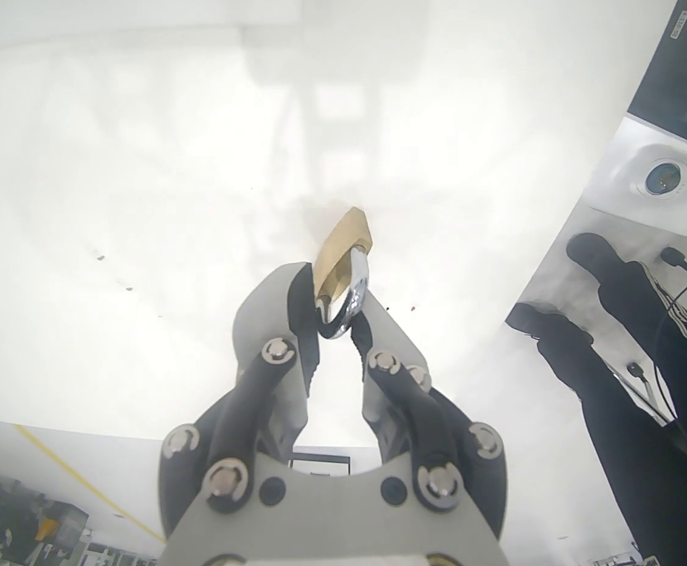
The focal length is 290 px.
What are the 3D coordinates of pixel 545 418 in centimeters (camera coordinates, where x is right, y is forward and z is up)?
(112.0, 154.7, -74.9)

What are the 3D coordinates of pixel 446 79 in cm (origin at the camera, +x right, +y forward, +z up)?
(4.1, 11.6, 8.2)

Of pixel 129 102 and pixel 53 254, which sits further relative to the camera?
pixel 53 254

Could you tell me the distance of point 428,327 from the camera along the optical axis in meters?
0.204

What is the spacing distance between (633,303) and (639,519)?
51.2 centimetres

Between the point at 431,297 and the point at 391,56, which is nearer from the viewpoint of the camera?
the point at 391,56

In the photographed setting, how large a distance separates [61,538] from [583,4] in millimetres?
5676

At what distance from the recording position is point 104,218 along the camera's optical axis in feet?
0.476

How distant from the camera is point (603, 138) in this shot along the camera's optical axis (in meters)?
0.131

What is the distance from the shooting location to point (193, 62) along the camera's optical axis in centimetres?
10.8

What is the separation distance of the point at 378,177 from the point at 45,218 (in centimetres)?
17.5

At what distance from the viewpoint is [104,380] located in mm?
232

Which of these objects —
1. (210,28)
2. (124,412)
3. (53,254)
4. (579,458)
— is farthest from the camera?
(579,458)

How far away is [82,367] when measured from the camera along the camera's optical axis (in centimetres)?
22.1

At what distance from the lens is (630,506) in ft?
1.782

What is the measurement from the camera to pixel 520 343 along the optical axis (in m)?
1.218

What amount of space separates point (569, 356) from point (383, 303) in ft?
3.138
